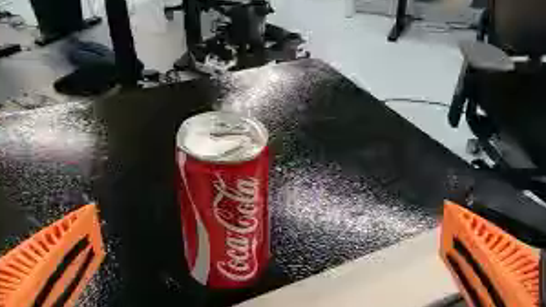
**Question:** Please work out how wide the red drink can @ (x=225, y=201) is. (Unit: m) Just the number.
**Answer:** 0.056

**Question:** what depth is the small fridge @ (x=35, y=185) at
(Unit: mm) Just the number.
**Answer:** 374

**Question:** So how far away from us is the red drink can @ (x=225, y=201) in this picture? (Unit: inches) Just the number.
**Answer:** 10.1

